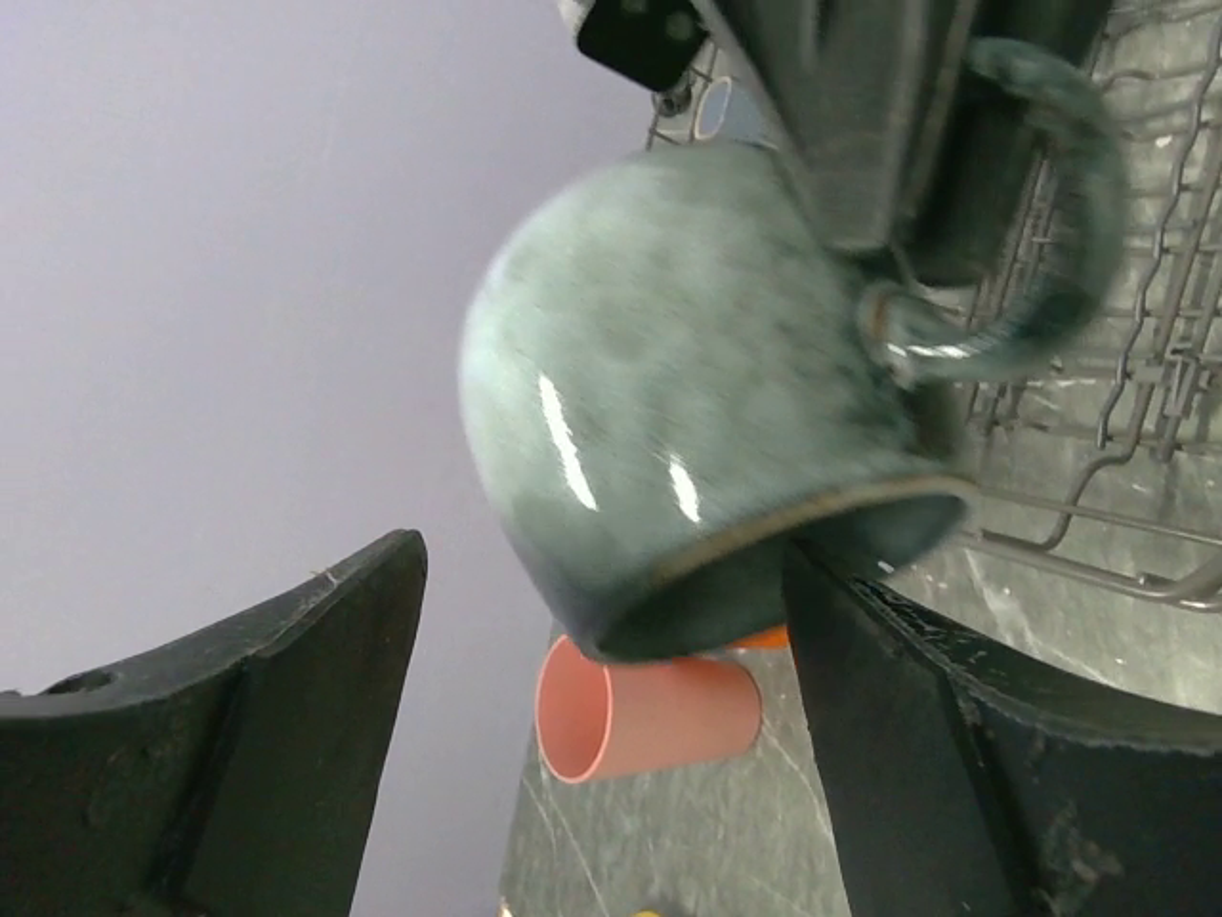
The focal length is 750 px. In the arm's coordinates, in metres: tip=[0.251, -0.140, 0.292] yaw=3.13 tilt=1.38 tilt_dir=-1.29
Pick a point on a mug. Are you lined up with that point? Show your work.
Mug: pixel (688, 383)
Where the gripper would land if it went straight down: (615, 557)
Offset right in the picture ≈ 0.038 m
Offset up in the picture ≈ 0.019 m
Picture right, in the arm's axes = (cos(yaw), sin(yaw)) = (cos(3.13), sin(3.13)) = (-1.000, 0.012)
Picture up, in the arm's axes = (-sin(yaw), cos(yaw)) = (-0.012, -1.000)
Move = offset right × picture right + offset up × picture up = 0.038 × (-1.000, 0.012) + 0.019 × (-0.012, -1.000) = (-0.038, -0.019) m
Target = tip + move = (0.251, -0.140) + (-0.038, -0.019) = (0.213, -0.159) m
Distance to move = √((-0.038)² + (-0.019)²) = 0.042 m
Lined up (within 0.02 m)? 0.042 ≥ 0.02, so no
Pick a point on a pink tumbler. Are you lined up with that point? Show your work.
Pink tumbler: pixel (650, 709)
Where the gripper would land if it went straight down: (615, 557)
Offset right in the picture ≈ -0.245 m, ignoring height (the point only appears right of the landing spot because of the viewpoint)
Offset up in the picture ≈ -0.018 m
Picture right, in the arm's axes = (cos(yaw), sin(yaw)) = (cos(3.13), sin(3.13)) = (-1.000, 0.012)
Picture up, in the arm's axes = (-sin(yaw), cos(yaw)) = (-0.012, -1.000)
Move = offset right × picture right + offset up × picture up = -0.245 × (-1.000, 0.012) + (-0.018) × (-0.012, -1.000) = (0.245, 0.015) m
Target = tip + move = (0.251, -0.140) + (0.245, 0.015) = (0.496, -0.125) m
Distance to move = √(0.245² + 0.015²) = 0.245 m
Lined up (within 0.02 m)? 0.245 ≥ 0.02, so no
